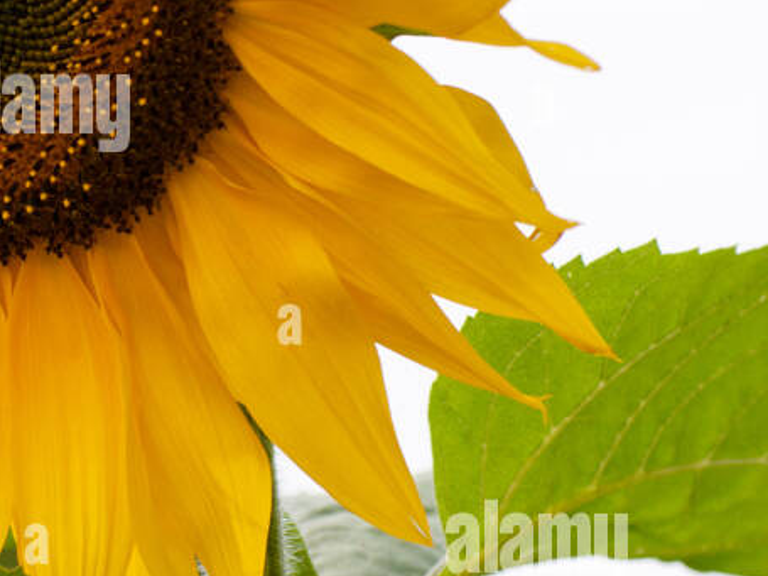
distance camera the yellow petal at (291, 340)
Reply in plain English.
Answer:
Roughly 59.4 centimetres.
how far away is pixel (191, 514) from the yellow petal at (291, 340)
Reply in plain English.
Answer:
That's roughly 3.7 centimetres.
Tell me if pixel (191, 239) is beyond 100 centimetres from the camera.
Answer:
no
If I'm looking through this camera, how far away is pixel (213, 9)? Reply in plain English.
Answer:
Roughly 61.2 centimetres from the viewpoint.
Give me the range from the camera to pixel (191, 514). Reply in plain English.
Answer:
Around 60.2 centimetres.
